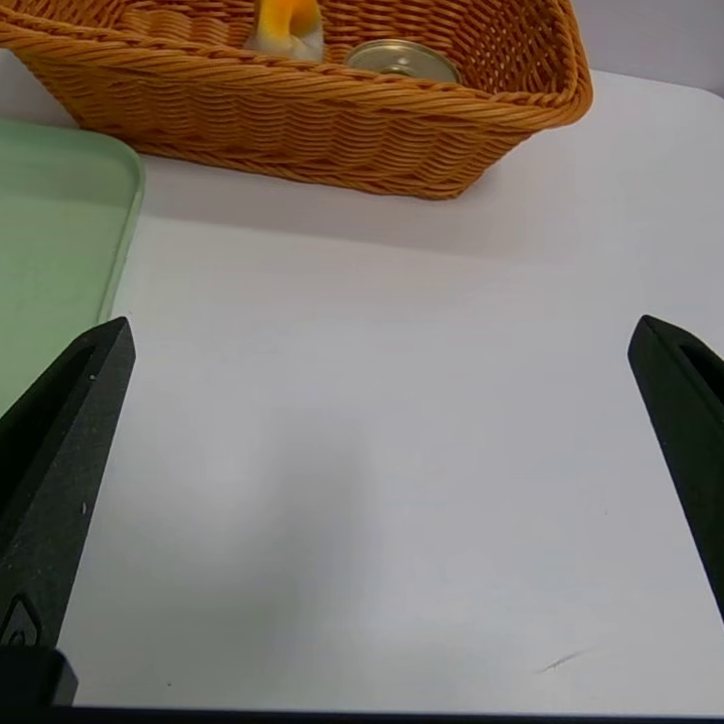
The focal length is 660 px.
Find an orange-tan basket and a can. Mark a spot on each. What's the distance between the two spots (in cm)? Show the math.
Orange-tan basket: pixel (145, 66), depth ≈ 28.0 cm
Can: pixel (382, 56), depth ≈ 36.8 cm
Offset in the image plane ≈ 11.9 cm
Depth offset = 36.8 − 28.0 = 8.8 cm
Distance = √(offset in the image plane² + depth offset²) = √(11.9² + 8.8²) = 14.8 cm
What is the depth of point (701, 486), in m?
0.103
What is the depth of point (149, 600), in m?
0.237
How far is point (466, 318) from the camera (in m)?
0.338
